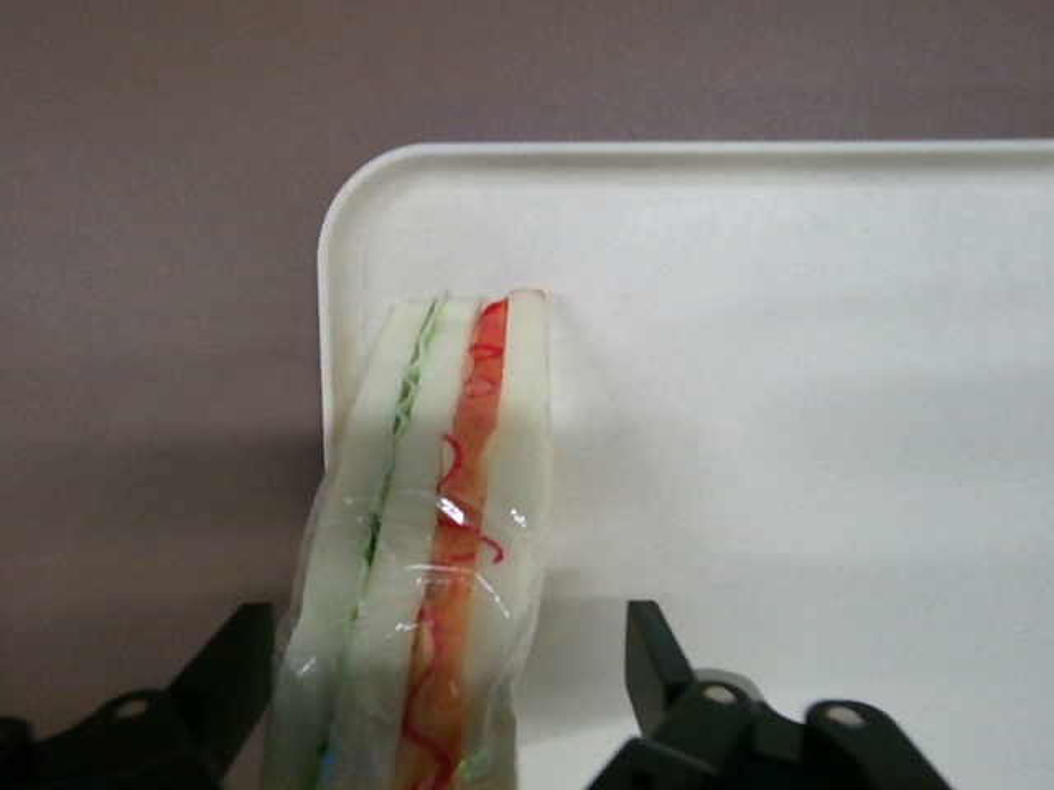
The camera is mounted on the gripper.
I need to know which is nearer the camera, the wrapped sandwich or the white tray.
the wrapped sandwich

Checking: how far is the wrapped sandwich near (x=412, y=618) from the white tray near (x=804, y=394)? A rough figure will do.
14 centimeters

